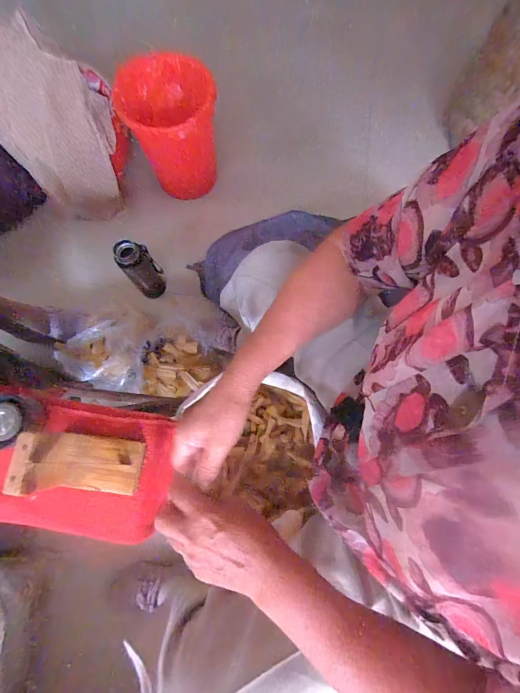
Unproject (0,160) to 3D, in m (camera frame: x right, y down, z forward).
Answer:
(-0.683, -0.488, 0.784)

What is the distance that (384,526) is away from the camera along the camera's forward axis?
0.248 metres

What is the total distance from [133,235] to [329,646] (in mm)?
1132

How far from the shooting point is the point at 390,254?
0.292 m

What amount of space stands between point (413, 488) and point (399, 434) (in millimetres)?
40

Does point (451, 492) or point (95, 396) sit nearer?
point (451, 492)

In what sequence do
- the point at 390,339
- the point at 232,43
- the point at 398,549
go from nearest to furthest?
the point at 398,549, the point at 390,339, the point at 232,43

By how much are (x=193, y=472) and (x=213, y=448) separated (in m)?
0.047

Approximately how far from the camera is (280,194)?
42.34 inches

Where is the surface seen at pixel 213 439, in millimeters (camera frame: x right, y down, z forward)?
(-48, 95, 305)

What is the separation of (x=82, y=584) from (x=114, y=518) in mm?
548

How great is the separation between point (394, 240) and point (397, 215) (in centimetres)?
2.1

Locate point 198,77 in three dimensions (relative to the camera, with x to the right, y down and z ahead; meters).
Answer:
(-0.161, -0.698, 0.777)

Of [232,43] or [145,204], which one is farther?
[145,204]

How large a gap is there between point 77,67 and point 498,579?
1102 millimetres

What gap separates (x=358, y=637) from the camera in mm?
241

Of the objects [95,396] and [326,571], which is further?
[95,396]

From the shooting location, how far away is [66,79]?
0.688m

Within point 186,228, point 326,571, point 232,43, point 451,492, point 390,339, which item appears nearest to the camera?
point 451,492

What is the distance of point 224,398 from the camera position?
307 mm

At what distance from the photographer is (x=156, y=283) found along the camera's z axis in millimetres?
828

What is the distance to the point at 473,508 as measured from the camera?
182 mm

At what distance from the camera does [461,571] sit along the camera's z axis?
185 millimetres
